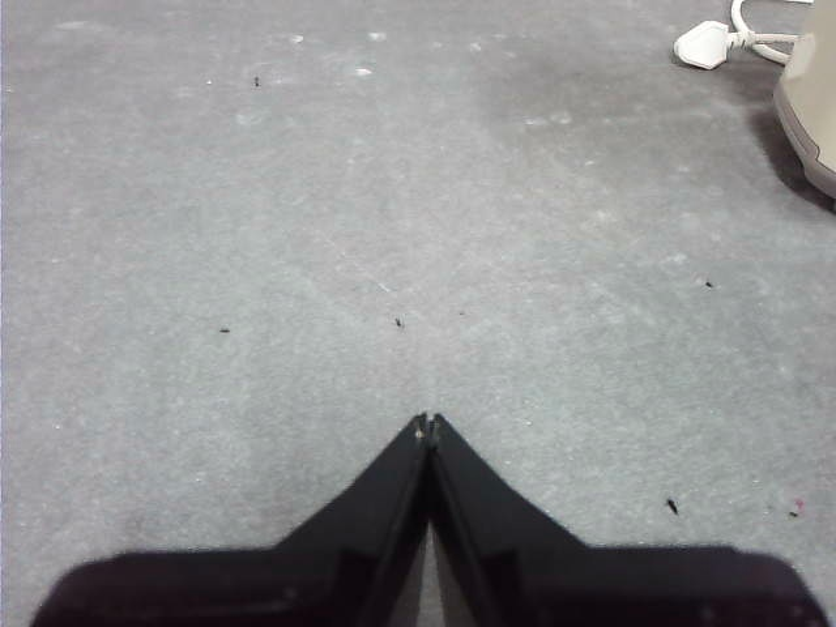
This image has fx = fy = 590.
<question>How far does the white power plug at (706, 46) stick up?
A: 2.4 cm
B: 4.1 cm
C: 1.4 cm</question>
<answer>A</answer>
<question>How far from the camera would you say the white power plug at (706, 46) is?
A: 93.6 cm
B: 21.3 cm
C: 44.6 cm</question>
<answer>C</answer>
